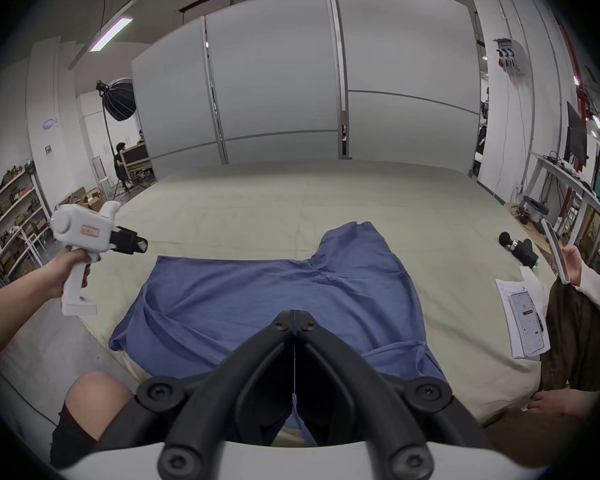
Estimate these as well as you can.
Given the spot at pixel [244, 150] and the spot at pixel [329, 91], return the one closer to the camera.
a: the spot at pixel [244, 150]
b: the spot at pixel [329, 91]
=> b
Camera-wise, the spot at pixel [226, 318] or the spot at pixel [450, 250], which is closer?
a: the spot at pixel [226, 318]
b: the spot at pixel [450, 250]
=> a
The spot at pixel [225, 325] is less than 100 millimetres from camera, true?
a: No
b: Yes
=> a
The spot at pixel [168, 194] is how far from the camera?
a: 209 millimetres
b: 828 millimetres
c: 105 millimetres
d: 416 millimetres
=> b
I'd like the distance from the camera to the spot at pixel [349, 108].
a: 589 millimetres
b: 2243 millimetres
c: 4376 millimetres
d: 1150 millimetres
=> d
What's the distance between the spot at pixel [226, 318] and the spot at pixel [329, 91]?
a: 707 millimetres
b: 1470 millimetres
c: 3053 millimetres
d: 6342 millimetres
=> b
